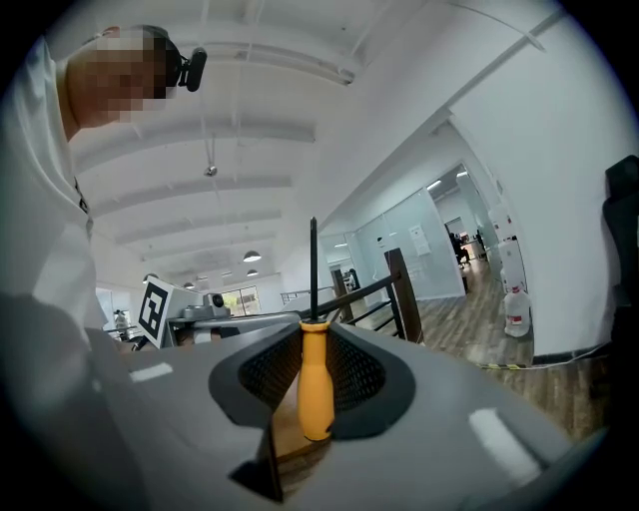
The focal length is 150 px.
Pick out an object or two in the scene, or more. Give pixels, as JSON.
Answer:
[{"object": "screwdriver", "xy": [317, 383]}]

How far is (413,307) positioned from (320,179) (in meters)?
2.605

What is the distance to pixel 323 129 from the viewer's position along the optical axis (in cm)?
230.4

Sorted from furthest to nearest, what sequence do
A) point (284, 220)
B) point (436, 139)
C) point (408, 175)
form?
point (284, 220), point (408, 175), point (436, 139)

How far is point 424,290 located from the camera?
3256mm

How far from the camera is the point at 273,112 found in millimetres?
1923

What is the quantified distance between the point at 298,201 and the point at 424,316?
154.32 inches

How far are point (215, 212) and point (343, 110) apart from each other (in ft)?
13.177

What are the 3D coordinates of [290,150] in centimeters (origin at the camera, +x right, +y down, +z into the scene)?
(-52.6, -209.7, 284.1)

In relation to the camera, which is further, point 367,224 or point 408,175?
point 367,224

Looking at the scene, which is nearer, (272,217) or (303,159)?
(303,159)

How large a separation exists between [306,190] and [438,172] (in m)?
3.001

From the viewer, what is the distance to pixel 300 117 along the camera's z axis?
7.050ft

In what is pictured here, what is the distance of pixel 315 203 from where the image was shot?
10.062 ft

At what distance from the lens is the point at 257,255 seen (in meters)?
4.456

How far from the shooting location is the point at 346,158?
6.575 feet

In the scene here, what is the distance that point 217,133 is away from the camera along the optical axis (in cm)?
181.4

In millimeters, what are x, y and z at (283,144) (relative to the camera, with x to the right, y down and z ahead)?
(-636, -2097, 2626)
